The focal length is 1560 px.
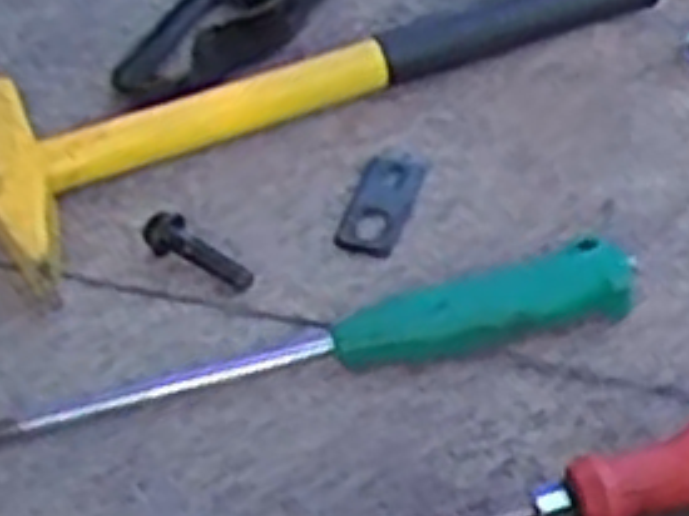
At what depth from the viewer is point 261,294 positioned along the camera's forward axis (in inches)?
24.20

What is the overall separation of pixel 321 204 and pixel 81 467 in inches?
5.87

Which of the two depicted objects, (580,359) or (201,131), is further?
(201,131)

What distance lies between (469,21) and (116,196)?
6.85 inches

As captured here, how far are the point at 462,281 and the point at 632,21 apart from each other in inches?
7.09

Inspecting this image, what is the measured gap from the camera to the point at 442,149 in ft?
2.16

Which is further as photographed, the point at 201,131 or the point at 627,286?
the point at 201,131

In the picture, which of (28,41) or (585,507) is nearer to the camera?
(585,507)

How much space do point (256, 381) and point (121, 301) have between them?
69 millimetres

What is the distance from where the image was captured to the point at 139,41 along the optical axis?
71.9 cm

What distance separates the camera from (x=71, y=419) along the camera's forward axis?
577 mm

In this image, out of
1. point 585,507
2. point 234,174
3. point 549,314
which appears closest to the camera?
point 585,507

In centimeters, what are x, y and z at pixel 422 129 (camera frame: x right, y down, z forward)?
(3.3, -5.5, 66.4)

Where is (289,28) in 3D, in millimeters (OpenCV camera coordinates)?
(-25, -103, 700)

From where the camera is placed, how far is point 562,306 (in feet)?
1.90

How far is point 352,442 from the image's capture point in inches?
22.32

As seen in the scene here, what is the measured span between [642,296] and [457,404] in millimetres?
88

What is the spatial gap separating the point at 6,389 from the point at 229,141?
0.15 metres

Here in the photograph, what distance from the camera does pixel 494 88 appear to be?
67.4cm

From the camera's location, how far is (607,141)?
2.152 ft

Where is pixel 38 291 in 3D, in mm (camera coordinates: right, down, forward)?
(-119, 13, 616)

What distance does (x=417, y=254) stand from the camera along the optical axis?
622 mm

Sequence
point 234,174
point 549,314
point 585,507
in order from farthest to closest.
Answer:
point 234,174
point 549,314
point 585,507
